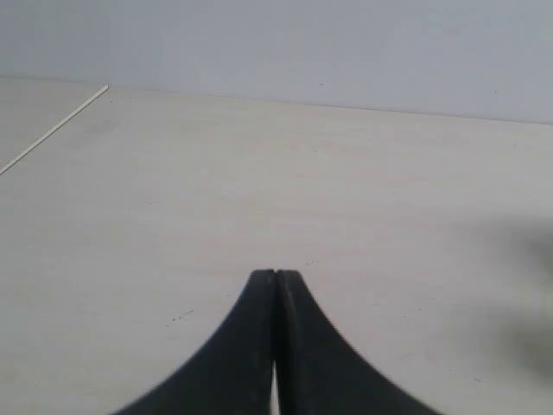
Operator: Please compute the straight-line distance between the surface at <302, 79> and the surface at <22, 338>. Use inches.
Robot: Approx. 19.4 inches
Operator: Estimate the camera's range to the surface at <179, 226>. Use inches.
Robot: Approx. 16.2 inches
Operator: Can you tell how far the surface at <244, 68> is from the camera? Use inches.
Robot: Approx. 25.7 inches
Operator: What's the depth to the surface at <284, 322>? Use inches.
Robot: Approx. 3.5 inches
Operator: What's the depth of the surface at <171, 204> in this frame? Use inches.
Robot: Approx. 17.3 inches
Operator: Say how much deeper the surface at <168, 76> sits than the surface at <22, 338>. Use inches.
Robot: Approx. 14.6 inches
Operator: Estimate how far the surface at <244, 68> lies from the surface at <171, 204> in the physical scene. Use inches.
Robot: Approx. 11.8 inches
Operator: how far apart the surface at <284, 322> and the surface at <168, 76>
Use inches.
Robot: Approx. 25.3 inches
